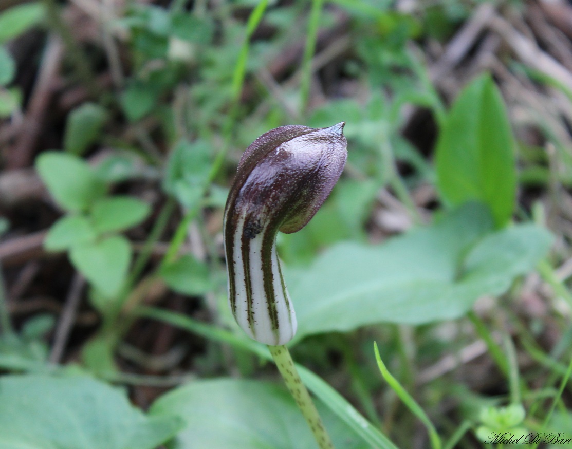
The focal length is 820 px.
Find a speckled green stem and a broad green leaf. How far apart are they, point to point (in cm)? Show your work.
Speckled green stem: pixel (300, 394), depth ≈ 18.1 cm
Broad green leaf: pixel (413, 275), depth ≈ 25.7 cm
Offset in the image plane ≈ 4.3 cm
Depth offset = 25.7 - 18.1 = 7.6 cm
Total distance = √(offset in the image plane² + depth offset²) = √(4.3² + 7.6²) = 8.7 cm
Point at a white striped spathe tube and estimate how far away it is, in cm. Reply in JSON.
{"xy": [269, 210], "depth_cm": 16.2}
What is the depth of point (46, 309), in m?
0.320
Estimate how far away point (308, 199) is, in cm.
16.3
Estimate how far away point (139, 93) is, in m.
0.318
